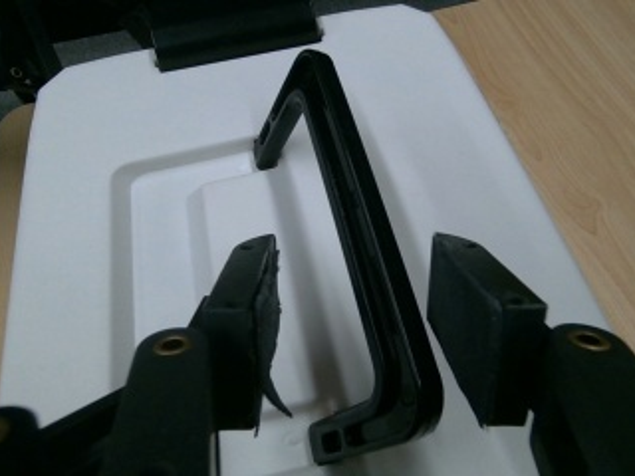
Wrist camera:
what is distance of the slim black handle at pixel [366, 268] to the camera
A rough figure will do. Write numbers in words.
five inches
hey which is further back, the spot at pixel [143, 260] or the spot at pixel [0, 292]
the spot at pixel [0, 292]
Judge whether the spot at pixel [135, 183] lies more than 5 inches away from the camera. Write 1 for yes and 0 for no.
1
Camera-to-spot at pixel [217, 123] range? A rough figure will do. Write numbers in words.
eight inches
